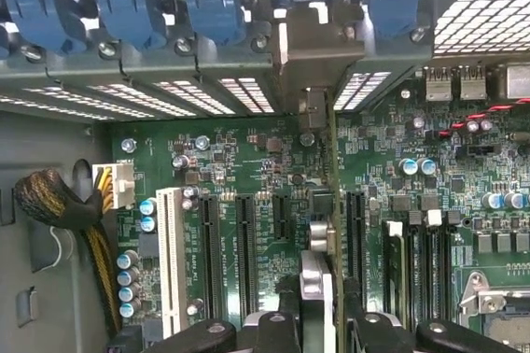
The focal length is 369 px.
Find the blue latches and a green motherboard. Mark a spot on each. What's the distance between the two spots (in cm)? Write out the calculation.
Blue latches: at (214, 5), depth ≈ 8.2 cm
Green motherboard: at (262, 156), depth ≈ 20.6 cm
Difference in the image plane ≈ 2.9 cm
Depth difference = 20.6 - 8.2 = 12.4 cm
Distance = √(difference in the image plane² + depth difference²) = √(2.9² + 12.4²) = 12.7 cm
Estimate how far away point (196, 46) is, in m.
0.10
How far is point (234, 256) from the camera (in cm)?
20.7
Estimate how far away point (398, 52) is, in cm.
9.7
